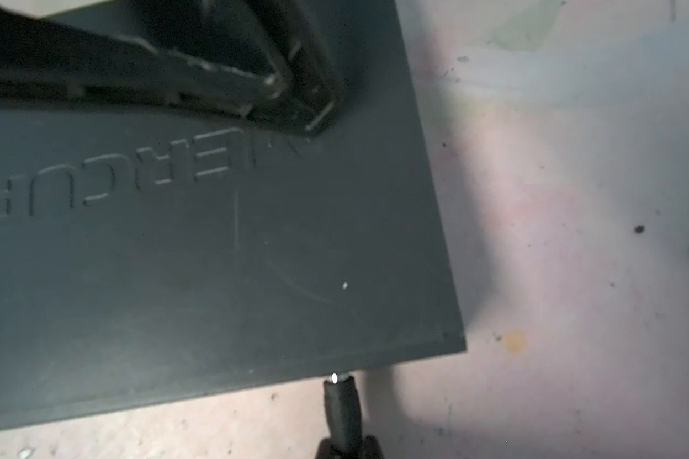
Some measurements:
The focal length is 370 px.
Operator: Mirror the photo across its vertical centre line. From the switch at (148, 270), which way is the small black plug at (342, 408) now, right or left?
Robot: left
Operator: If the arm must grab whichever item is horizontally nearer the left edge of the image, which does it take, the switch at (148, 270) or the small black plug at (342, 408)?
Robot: the switch
